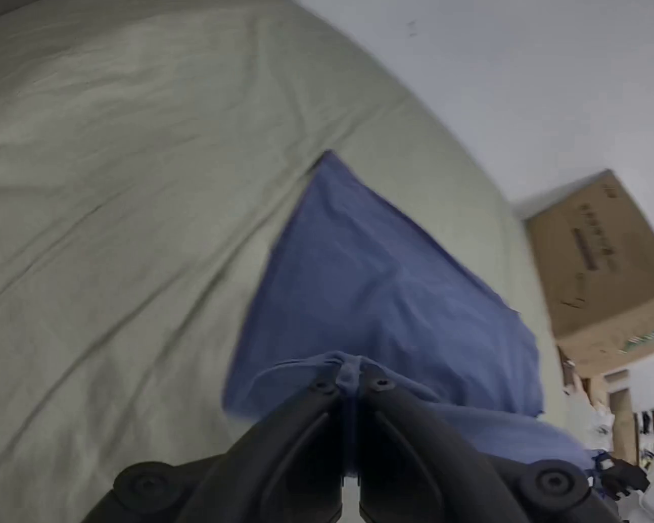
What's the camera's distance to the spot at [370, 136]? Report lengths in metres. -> 0.472
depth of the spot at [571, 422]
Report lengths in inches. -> 21.9
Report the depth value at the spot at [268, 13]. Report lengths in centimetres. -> 49.9
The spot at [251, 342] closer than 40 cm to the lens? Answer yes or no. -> Yes
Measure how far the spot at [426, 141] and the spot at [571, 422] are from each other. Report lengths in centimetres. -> 93.7
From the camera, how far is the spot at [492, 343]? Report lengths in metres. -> 0.409
